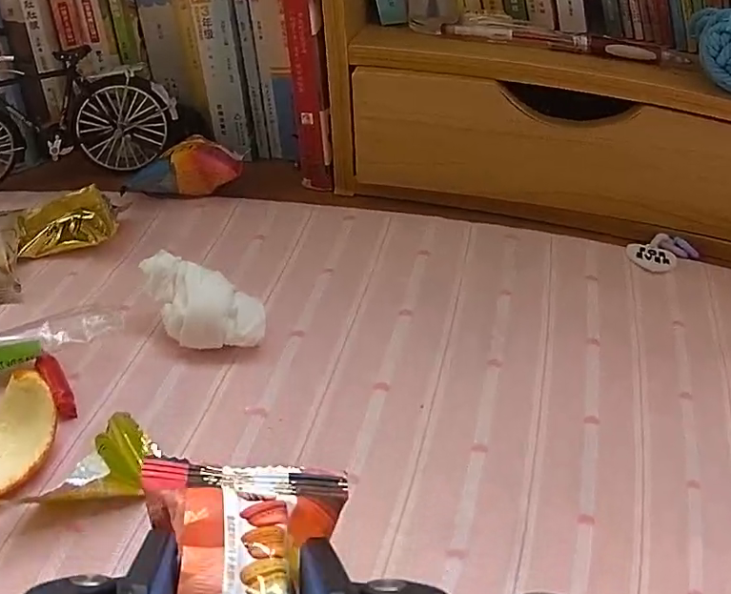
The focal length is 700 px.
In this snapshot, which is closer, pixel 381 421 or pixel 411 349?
pixel 381 421

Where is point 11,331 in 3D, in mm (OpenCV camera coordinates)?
(-159, 13, 293)

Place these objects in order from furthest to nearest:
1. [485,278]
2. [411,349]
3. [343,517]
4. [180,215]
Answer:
[180,215]
[485,278]
[411,349]
[343,517]

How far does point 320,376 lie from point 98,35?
29.2 cm

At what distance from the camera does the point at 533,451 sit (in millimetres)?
269

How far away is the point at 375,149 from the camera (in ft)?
1.325

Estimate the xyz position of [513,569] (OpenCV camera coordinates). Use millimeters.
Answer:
(53, 91, 227)

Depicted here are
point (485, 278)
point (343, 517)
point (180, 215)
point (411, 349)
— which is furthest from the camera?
point (180, 215)

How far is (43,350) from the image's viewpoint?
299 mm

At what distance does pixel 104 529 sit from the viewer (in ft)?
0.774

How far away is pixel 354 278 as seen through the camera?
35.7 centimetres

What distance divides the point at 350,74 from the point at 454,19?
7.2cm

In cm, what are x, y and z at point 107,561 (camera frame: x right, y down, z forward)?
(-9.0, 9.3, 22.6)

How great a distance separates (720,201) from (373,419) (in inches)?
9.55

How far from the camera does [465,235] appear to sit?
38.8cm

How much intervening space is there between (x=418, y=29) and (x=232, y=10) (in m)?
0.115

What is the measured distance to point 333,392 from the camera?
0.294 meters

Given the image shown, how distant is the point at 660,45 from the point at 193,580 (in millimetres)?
404

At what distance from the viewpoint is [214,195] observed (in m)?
0.427

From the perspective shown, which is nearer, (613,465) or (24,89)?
(613,465)

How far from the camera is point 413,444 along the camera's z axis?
10.70 inches

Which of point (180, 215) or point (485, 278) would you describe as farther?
point (180, 215)

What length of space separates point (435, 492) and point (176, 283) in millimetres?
148
